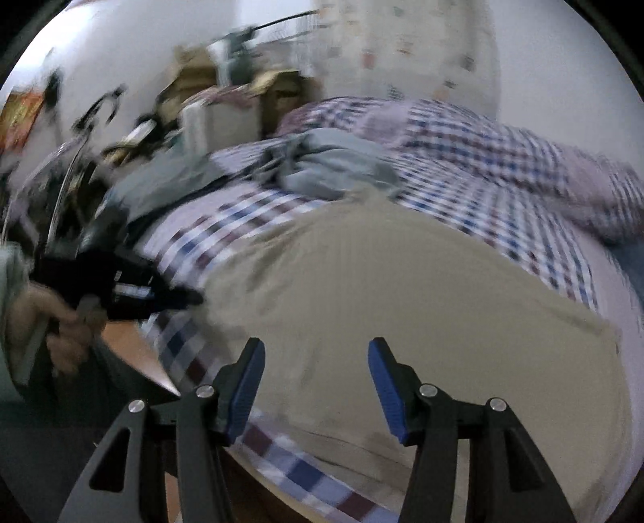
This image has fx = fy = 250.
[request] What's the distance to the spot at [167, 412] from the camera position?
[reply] It's 2.6 in away.
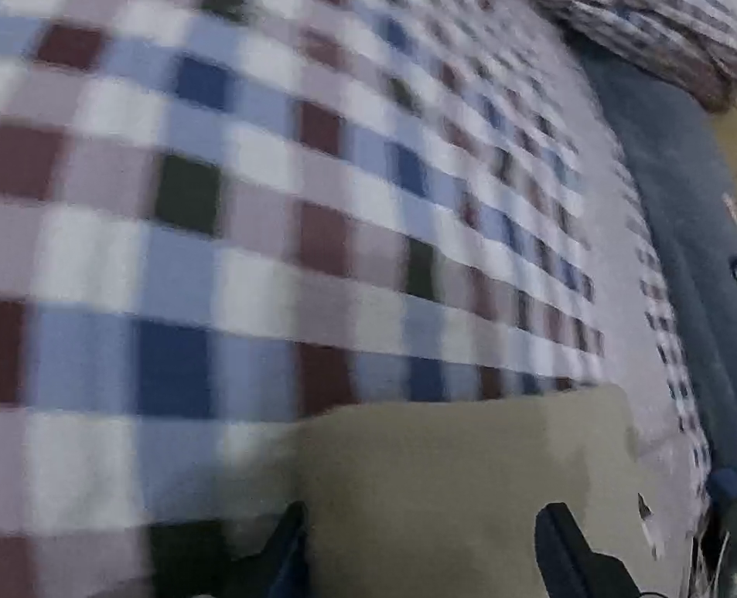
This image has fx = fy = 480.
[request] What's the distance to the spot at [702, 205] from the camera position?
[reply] It's 25.9 in away.
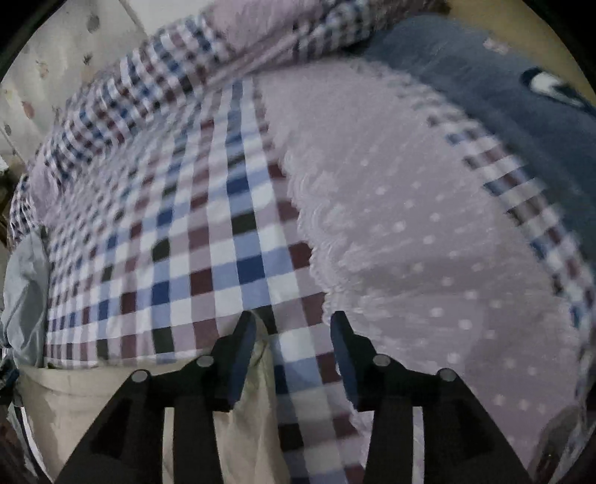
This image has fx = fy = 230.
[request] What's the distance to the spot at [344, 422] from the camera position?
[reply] It's 5.1 in away.
